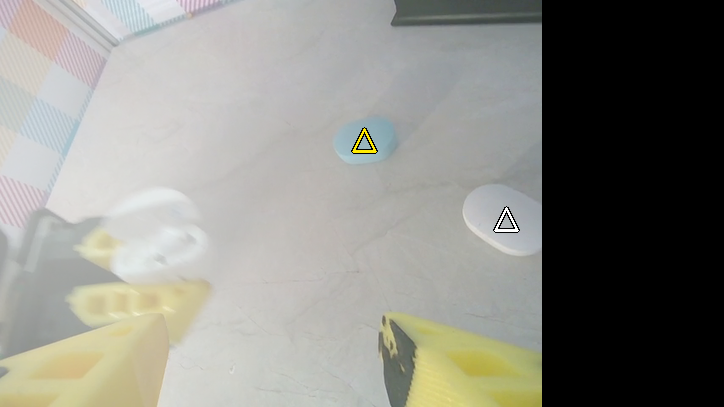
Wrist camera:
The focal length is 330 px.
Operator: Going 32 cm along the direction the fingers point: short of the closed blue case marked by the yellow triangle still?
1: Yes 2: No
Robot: 2
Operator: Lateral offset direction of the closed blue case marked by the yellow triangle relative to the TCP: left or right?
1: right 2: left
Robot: 1
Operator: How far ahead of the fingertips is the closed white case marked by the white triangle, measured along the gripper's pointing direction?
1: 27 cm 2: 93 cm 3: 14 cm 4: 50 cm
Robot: 3
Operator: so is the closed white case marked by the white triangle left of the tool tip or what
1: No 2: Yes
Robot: 1
